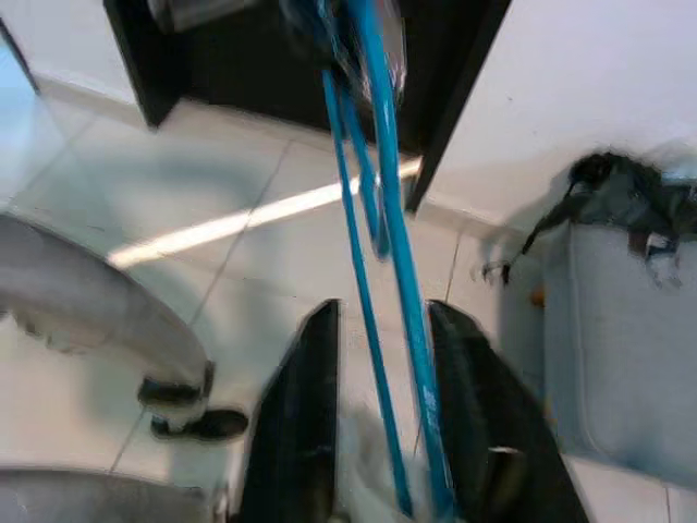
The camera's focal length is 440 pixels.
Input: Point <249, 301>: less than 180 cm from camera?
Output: yes
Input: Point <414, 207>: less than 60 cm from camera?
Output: no
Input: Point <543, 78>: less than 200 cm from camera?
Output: yes
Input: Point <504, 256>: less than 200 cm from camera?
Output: yes
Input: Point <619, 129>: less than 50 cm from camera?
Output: no
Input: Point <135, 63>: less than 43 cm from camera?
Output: no
